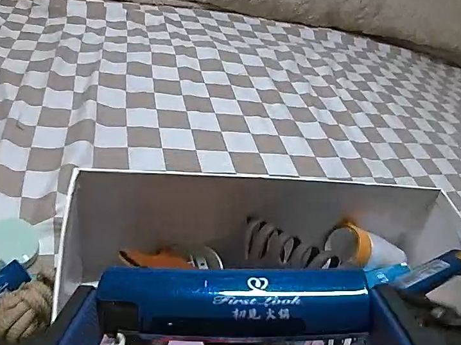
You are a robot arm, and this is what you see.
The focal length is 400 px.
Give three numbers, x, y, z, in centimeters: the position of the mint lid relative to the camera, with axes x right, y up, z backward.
(-18.6, -4.7, -30.2)
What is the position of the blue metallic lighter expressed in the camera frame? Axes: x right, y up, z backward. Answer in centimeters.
(0.1, -3.1, -10.1)
